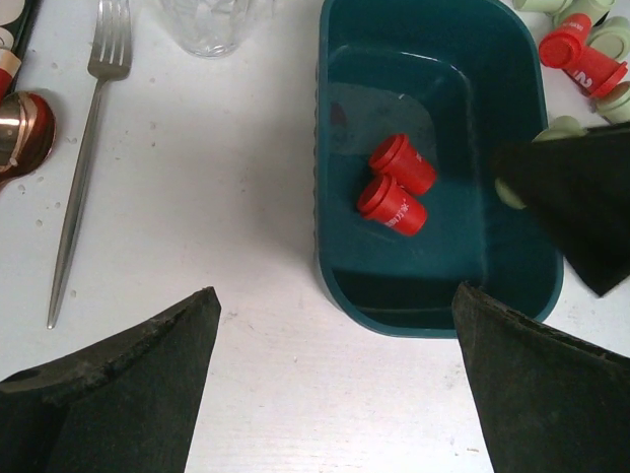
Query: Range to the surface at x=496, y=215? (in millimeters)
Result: ~311 mm
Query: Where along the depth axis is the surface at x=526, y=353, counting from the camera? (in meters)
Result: ~0.095 m
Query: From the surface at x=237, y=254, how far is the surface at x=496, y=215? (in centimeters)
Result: ~20.1 cm
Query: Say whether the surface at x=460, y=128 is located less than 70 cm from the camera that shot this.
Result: Yes
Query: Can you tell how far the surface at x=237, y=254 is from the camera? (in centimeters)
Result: ~27.6 cm
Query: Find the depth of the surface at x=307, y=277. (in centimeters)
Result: ~28.4 cm
